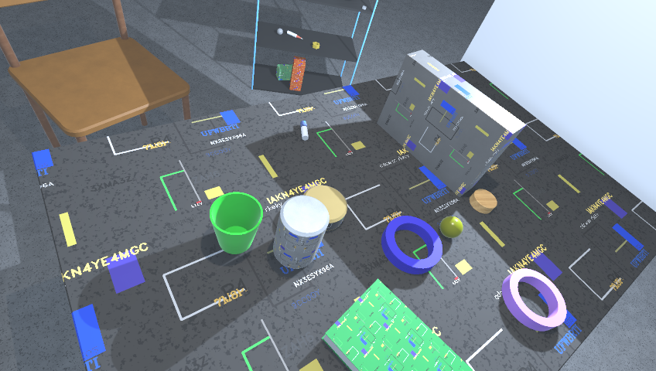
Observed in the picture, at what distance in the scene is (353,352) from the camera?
1.594 ft

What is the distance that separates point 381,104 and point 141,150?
583 millimetres

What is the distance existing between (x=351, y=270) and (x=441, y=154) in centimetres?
33.9

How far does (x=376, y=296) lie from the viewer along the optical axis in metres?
0.547

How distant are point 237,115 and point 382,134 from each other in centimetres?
34.5

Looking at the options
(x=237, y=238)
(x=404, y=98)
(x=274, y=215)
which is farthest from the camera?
(x=404, y=98)

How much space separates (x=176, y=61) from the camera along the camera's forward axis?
2121mm

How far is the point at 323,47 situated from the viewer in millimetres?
2039

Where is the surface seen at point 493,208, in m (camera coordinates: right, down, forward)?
(0.352, 0.049, 0.740)

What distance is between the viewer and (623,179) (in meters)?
0.932

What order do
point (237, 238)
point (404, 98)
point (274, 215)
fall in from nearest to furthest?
1. point (237, 238)
2. point (274, 215)
3. point (404, 98)

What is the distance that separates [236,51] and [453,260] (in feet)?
7.050

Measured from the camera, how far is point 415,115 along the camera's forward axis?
76.9 centimetres

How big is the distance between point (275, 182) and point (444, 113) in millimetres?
372

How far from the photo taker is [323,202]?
2.067ft

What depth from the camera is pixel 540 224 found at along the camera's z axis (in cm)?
77.1

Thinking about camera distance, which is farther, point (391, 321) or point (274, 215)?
point (274, 215)

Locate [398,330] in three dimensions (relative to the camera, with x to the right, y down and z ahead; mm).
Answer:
(105, 217, 520)

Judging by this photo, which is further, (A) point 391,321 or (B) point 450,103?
(B) point 450,103

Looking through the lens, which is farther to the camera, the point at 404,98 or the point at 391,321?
the point at 404,98

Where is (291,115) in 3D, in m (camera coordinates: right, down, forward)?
(-0.086, -0.164, 0.815)

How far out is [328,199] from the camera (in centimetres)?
63.7

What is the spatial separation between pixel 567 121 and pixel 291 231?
93.2 cm
